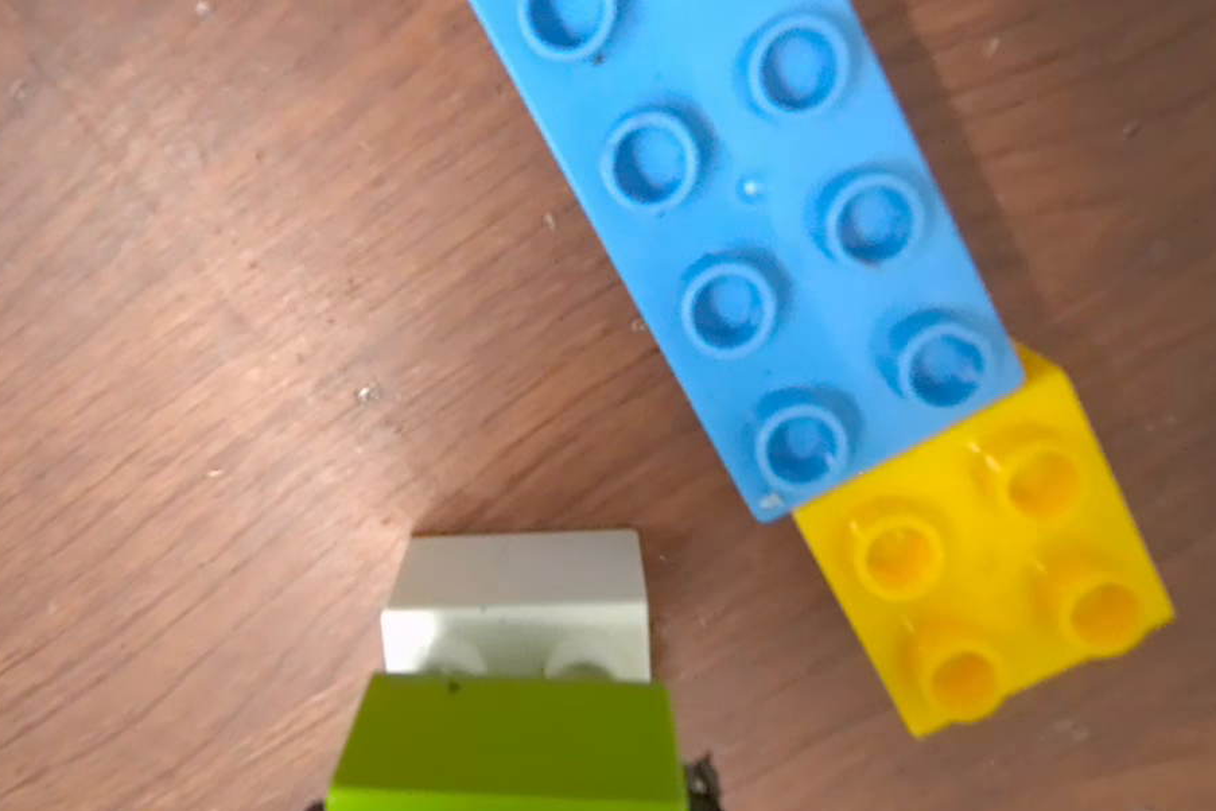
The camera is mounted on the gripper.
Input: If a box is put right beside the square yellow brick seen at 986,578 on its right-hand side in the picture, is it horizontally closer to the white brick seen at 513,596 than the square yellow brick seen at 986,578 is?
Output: no
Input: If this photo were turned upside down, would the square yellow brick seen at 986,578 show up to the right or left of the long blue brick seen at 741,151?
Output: left
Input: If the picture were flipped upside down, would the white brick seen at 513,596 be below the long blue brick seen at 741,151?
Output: no
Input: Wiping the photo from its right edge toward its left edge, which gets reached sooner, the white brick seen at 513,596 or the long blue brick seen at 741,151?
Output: the long blue brick
